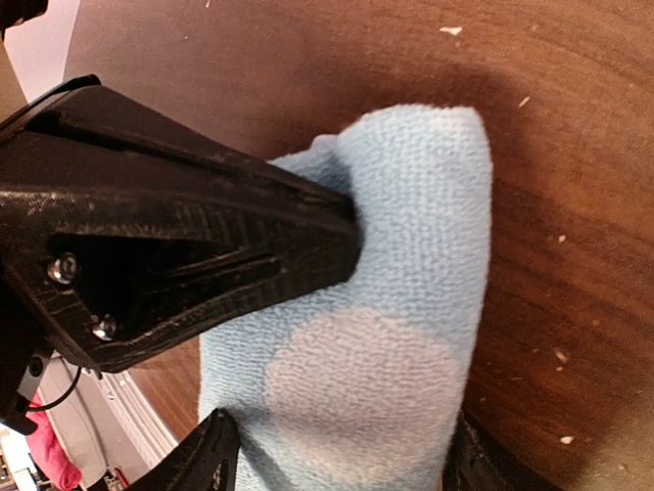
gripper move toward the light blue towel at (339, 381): Right: 0.0 inches, up: 1.2 inches, back: 0.3 inches
